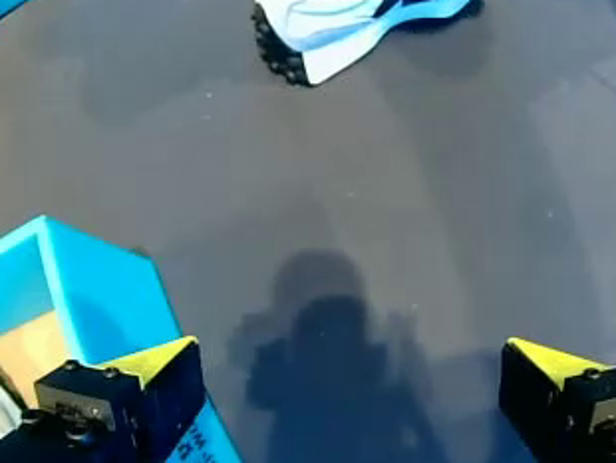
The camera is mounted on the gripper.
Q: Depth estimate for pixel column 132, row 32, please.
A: 38.0 centimetres
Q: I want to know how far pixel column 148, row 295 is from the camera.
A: 29.0 centimetres
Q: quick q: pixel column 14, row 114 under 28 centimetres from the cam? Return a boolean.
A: False
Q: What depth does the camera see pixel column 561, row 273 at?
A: 30.6 centimetres
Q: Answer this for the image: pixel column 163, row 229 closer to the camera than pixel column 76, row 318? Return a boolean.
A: False
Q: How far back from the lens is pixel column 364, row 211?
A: 32.7 centimetres
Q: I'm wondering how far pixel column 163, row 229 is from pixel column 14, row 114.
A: 24.5 centimetres
